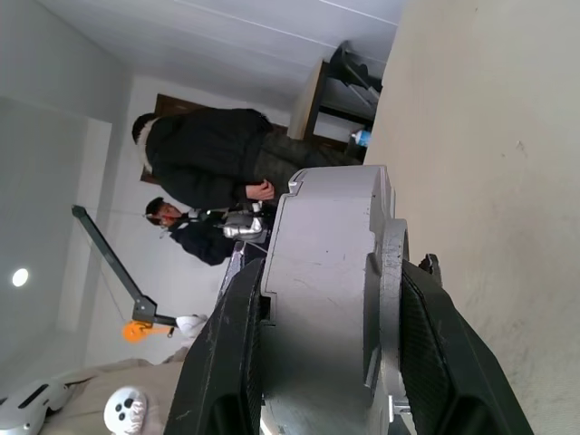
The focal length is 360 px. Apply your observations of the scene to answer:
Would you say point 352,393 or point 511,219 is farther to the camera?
point 511,219

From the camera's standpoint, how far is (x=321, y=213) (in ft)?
0.287

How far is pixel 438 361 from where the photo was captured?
2.57 inches

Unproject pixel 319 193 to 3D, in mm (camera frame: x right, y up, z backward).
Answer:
(8, 6, -92)

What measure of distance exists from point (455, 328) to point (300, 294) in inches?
1.25

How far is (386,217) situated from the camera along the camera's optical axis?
9.6cm

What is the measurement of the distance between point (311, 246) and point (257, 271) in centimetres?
1.5

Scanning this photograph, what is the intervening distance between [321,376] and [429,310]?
27 mm

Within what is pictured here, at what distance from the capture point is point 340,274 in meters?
0.079

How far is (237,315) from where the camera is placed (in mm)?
70

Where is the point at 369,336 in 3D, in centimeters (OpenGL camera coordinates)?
(1.8, -2.6, -7.7)

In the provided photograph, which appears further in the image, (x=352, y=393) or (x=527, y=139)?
(x=527, y=139)

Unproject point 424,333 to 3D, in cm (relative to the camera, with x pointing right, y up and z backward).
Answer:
(2.7, -2.3, -7.1)

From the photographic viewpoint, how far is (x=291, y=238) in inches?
3.38

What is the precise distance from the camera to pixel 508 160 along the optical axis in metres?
0.284

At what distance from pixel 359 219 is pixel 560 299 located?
194 mm

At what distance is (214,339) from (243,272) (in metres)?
0.022

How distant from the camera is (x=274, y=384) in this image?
0.268ft

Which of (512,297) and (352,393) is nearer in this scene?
(352,393)

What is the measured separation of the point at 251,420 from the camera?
0.208 feet

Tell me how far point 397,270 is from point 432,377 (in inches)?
1.00
